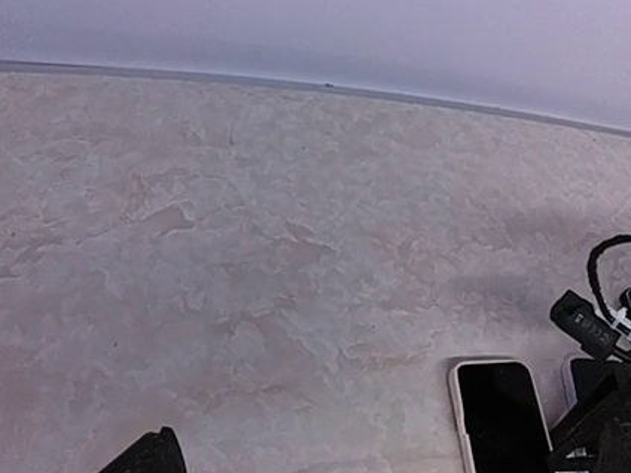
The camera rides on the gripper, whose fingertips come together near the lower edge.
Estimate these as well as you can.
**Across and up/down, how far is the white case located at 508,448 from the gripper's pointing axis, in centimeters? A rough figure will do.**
10 cm to the right, 24 cm down

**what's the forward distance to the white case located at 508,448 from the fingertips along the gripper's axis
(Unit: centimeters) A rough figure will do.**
18 cm

